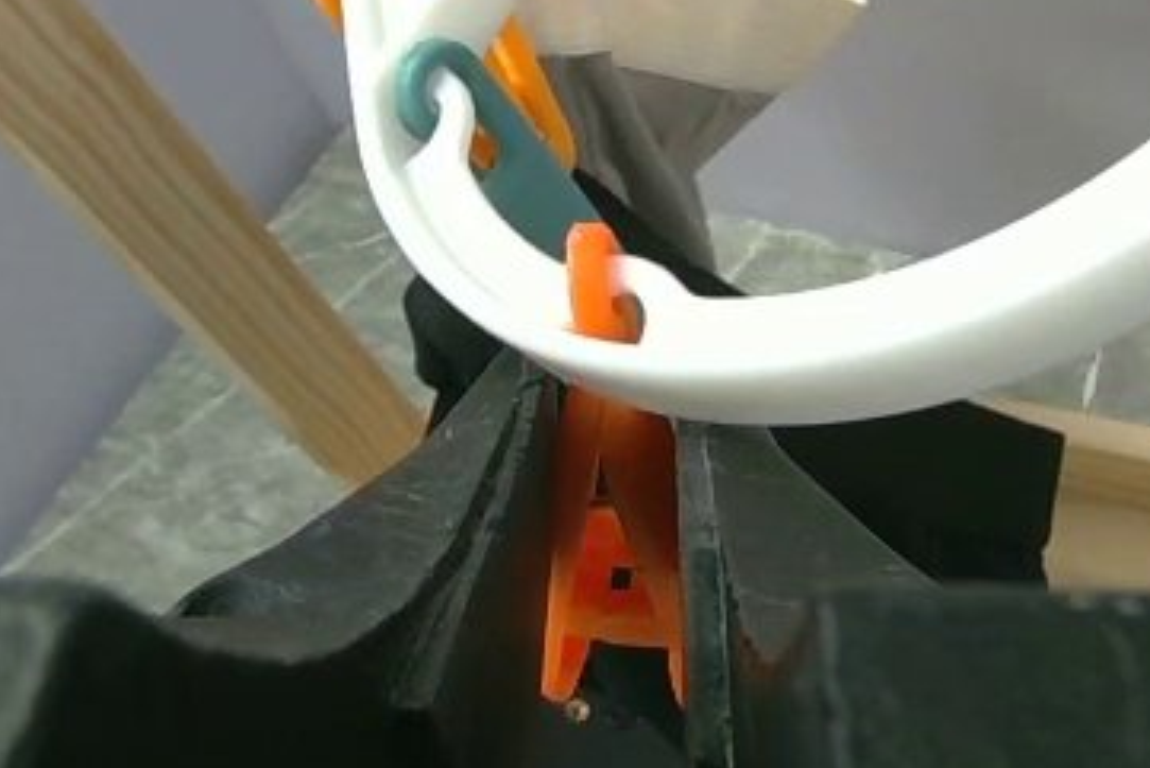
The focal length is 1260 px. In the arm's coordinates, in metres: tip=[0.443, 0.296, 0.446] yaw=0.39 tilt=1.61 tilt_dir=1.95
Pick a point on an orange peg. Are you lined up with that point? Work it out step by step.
Orange peg: pixel (622, 540)
Spot straight below the gripper: (617, 368)
Offset right in the image ≈ 0.001 m
Offset up in the image ≈ -0.021 m
Image right, in the arm's axes = (cos(yaw), sin(yaw)) = (cos(0.39), sin(0.39)) = (0.925, 0.380)
Image up, in the arm's axes = (-sin(yaw), cos(yaw)) = (-0.380, 0.925)
Move = offset right × image right + offset up × image up = 0.001 × (0.925, 0.380) + (-0.021) × (-0.380, 0.925) = (0.009, -0.019) m
New position = tip + move = (0.443, 0.296) + (0.009, -0.019) = (0.452, 0.277) m
Length of the move = √(0.009² + (-0.019)²) = 0.021 m
Lined up (within 0.02 m)? 0.021 ≥ 0.02, so no
